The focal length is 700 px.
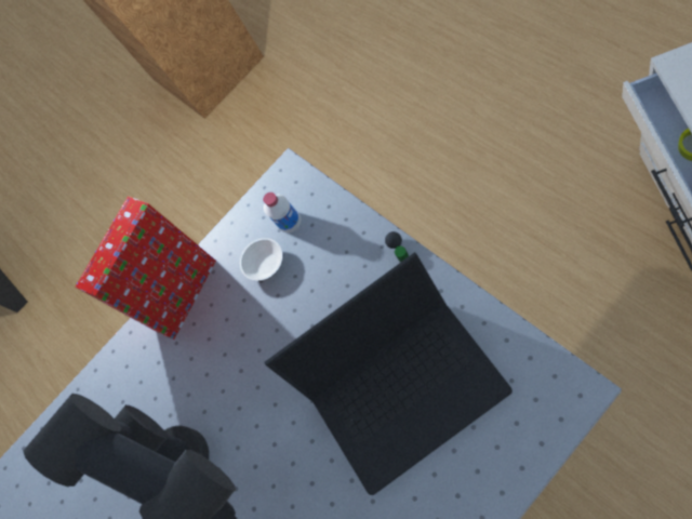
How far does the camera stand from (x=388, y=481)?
1.28 metres

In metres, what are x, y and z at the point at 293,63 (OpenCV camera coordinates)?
(-0.207, -0.779, 2.790)

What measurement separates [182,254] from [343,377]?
0.43m

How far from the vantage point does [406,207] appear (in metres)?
2.38

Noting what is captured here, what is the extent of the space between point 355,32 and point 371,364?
5.790ft

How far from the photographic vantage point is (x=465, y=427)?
1279mm

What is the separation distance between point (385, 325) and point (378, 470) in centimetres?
26.6

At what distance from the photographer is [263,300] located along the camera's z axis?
152.0cm

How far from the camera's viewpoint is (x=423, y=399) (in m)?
1.31

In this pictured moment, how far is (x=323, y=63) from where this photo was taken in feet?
9.00

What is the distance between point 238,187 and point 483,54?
1025mm

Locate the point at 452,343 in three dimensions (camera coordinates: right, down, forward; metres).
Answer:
(0.205, 0.161, 1.340)

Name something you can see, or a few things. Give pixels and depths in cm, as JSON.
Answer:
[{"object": "box", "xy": [147, 269], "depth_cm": 140.6}, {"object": "bowl", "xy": [261, 258], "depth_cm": 155.9}, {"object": "bottle", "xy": [281, 212], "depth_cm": 149.6}, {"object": "laptop", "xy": [391, 374], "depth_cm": 135.2}]

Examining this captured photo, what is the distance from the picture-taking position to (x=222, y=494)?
102.8 centimetres

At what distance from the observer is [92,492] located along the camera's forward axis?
1464mm

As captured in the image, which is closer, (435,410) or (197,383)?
(435,410)

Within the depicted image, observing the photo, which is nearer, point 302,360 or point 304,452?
point 302,360
